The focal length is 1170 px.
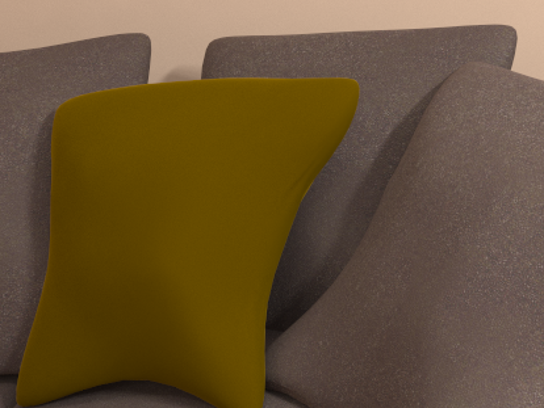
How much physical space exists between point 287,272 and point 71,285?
0.36 m

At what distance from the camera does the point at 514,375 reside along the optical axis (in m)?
1.35

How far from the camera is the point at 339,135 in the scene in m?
1.82

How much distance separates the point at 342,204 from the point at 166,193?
1.02ft

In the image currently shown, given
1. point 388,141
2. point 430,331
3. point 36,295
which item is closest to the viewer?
point 430,331

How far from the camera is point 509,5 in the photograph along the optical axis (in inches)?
101

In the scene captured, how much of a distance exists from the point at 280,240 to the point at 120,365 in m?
0.35

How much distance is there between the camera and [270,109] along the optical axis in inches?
72.8

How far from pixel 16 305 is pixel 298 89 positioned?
0.69 m

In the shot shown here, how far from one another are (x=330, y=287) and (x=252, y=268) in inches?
5.1

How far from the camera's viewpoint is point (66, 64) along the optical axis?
2302 mm

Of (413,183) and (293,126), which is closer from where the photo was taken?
(413,183)

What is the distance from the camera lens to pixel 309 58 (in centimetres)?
215

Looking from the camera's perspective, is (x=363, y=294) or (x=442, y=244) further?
(x=363, y=294)

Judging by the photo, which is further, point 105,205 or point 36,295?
point 36,295

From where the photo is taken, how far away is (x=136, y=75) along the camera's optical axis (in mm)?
2304

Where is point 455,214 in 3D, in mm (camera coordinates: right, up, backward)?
(244, -14, -1537)

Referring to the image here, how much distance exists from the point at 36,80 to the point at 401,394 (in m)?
1.11

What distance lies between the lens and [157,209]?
1844mm

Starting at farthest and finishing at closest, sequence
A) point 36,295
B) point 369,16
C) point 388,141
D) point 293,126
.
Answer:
point 369,16
point 36,295
point 388,141
point 293,126

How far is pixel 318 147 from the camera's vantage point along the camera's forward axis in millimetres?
1815

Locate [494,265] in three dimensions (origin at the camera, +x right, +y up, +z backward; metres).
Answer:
(0.28, -0.08, -1.42)

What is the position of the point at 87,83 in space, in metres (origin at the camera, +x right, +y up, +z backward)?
(-0.35, 0.23, -2.28)
